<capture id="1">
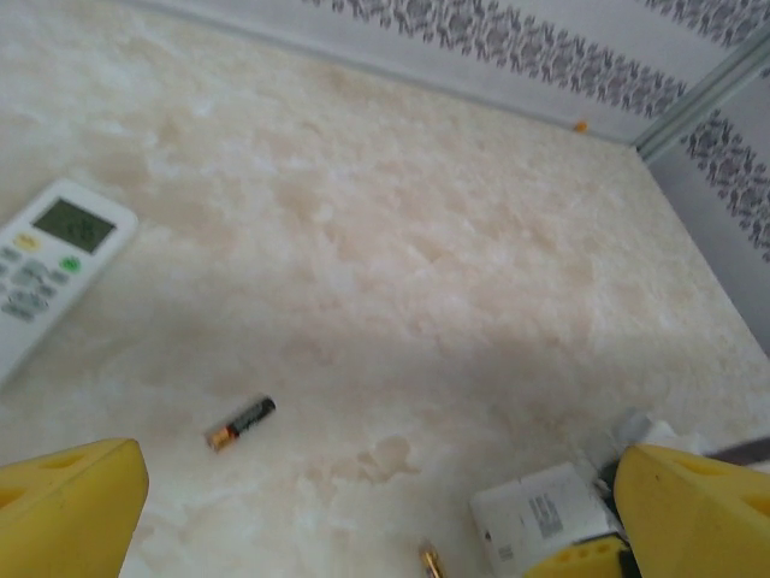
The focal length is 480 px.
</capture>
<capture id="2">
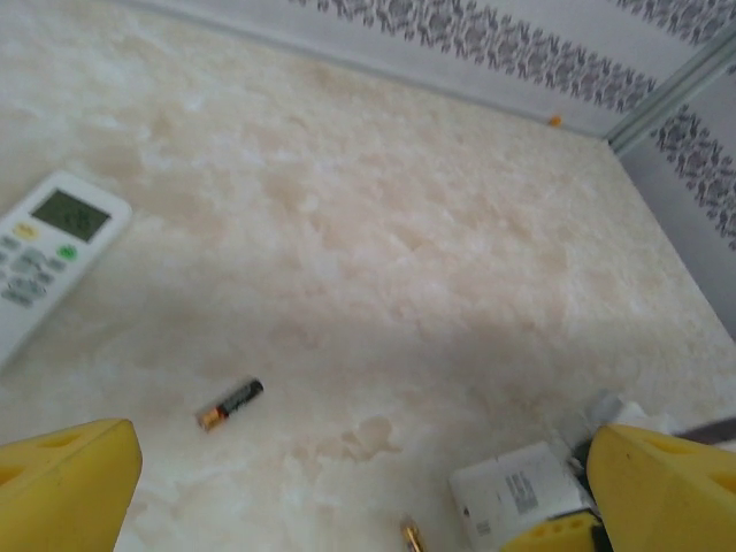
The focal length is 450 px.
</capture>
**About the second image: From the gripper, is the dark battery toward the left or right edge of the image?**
Left.

